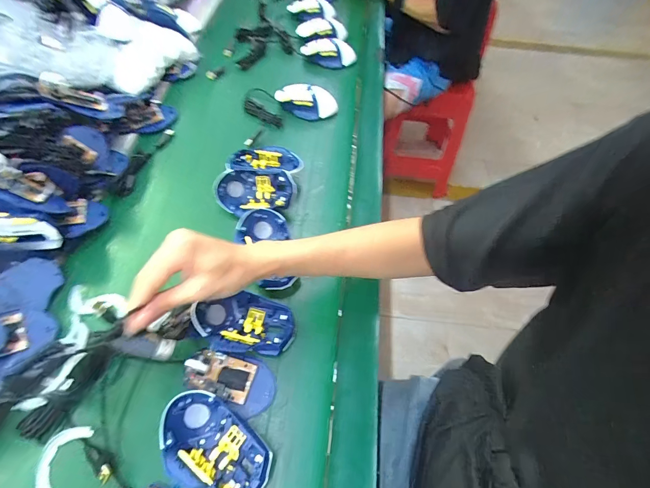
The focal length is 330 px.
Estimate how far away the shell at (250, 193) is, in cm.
53.1
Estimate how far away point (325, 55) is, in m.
0.760
